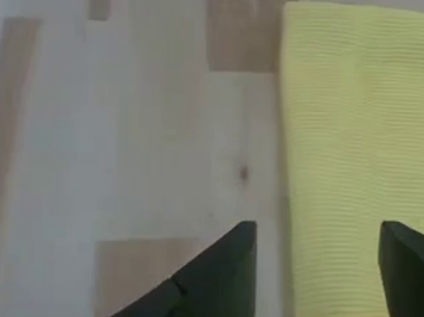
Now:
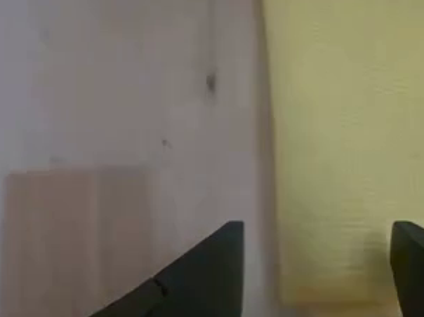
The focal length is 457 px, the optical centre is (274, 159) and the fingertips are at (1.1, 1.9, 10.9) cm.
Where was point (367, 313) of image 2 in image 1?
out of view
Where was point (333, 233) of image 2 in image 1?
[334, 275]
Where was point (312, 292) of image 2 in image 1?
out of view
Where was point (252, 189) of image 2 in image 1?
[273, 254]
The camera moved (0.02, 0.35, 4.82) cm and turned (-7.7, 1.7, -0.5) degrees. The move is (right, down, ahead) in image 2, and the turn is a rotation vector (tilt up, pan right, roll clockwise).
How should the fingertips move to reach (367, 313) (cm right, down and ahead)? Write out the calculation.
In image 1: out of view, so can't triangulate
Depth by eye ≈ 12.3 cm
Right of the camera = (x − centre x) × depth ÷ focal length = (367 − 274) × 12.3 ÷ 457 = 2.5 cm
Down from the camera = (y − centre y) × depth ÷ focal length = (313 − 159) × 12.3 ÷ 457 = 4.1 cm
From the fingertips = (right, down, depth) − fingertips = (2.5, 4.1, 12.3) − (1.1, 1.9, 10.9) = (1.4, 2.2, 1.4) cm
Would closing now pinch that exact spot? no
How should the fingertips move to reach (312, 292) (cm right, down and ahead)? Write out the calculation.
In image 1: out of view, so can't triangulate
Depth by eye ≈ 12.1 cm
Right of the camera = (x − centre x) × depth ÷ focal length = (312 − 274) × 12.1 ÷ 457 = 1.0 cm
Down from the camera = (y − centre y) × depth ÷ focal length = (292 − 159) × 12.1 ÷ 457 = 3.5 cm
From the fingertips = (right, down, depth) − fingertips = (1.0, 3.5, 12.1) − (1.1, 1.9, 10.9) = (-0.1, 1.6, 1.2) cm
Would closing now pinch that exact spot? no
